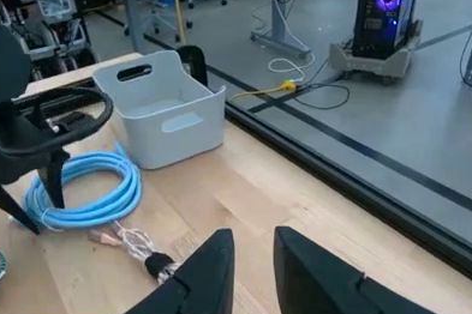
claw tip to the white bin located at x=166, y=114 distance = 36.0 centimeters
